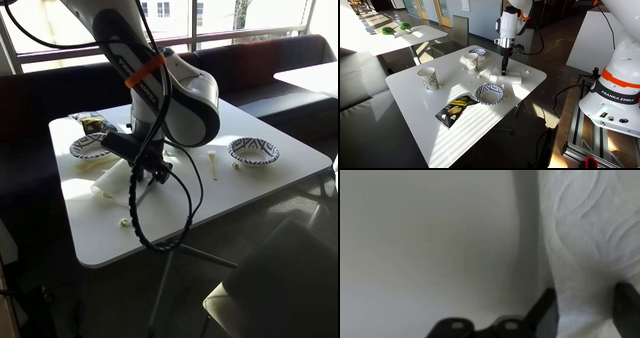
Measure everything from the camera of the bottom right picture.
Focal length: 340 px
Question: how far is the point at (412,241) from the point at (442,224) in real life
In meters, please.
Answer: 0.014 meters

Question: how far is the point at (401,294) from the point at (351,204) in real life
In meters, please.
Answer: 0.042 meters

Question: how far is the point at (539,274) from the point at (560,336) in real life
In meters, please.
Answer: 0.032 meters

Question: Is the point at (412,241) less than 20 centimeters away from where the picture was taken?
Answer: Yes

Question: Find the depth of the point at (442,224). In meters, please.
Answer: 0.143 meters

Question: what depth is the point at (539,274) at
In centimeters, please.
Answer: 15.4 centimeters

